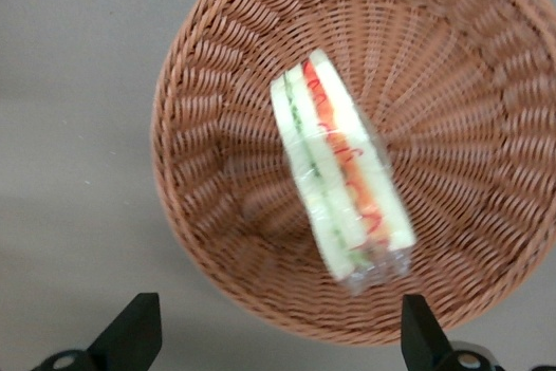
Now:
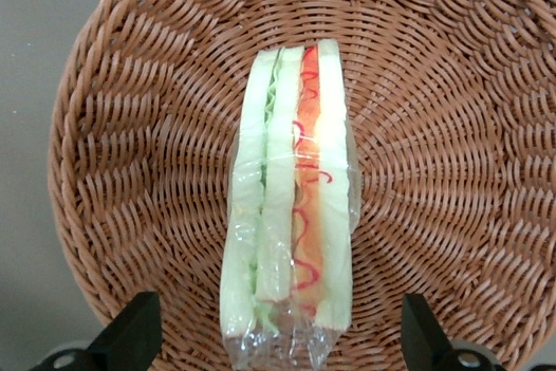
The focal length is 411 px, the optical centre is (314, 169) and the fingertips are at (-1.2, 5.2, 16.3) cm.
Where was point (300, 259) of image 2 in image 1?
[364, 213]
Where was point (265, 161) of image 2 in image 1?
[313, 160]
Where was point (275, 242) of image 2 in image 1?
[343, 210]
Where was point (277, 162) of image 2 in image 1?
[320, 157]
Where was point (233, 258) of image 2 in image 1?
[320, 232]
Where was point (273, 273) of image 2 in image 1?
[350, 229]
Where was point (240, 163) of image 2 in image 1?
[297, 168]
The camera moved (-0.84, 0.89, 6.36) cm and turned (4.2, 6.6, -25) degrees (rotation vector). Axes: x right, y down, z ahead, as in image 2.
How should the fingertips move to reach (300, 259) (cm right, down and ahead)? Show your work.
In image 1: (364, 213)
Lens distortion: small
With the camera's turn undone = (364, 213) rotated by (-4.2, -6.6, 25) degrees = (288, 250)
Parallax in x = 288 - 300 = -12 px
Pixels from centre = 288 - 314 = -26 px
Depth = (focal length * move right - pixels from centre * move ahead) / parallax = (411 * (-0.84) - (-26) * 6.36) / (-12) = (-345.24 - (-165.36)) / (-12) = -179.88 / (-12) = 15.0 cm
Right of the camera = (x - centre x) * depth / focal length = (300 - 314) * 15.0 / 411 = -0.5 cm
Down from the camera = (y - centre y) * depth / focal length = (259 - 169) * 15.0 / 411 = 3.3 cm
Offset = (right, down, depth) - fingertips = (-0.5, 3.3, 15.0) - (-1.2, 5.2, 16.3) = (0.7, -1.9, -1.3) cm
Between the fingers? no
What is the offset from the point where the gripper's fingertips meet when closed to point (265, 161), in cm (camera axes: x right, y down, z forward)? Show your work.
In image 1: (313, 160)
Lens distortion: small
With the camera's turn undone = (313, 160) rotated by (-4.2, -6.6, 25) degrees = (264, 179)
Parallax in y = 179 - 161 = 18 px
Pixels from centre = 179 - 169 = 10 px
Depth = (focal length * move down - pixels from centre * move ahead) / parallax = (411 * 0.89 - 10 * 6.36) / 18 = (365.79 - 63.6) / 18 = 302.19 / 18 = 16.8 cm
Right of the camera = (x - centre x) * depth / focal length = (265 - 314) * 16.8 / 411 = -2.0 cm
Down from the camera = (y - centre y) * depth / focal length = (161 - 169) * 16.8 / 411 = -0.3 cm
Offset = (right, down, depth) - fingertips = (-2.0, -0.3, 16.8) - (-1.2, 5.2, 16.3) = (-0.8, -5.5, 0.5) cm
Between the fingers? no
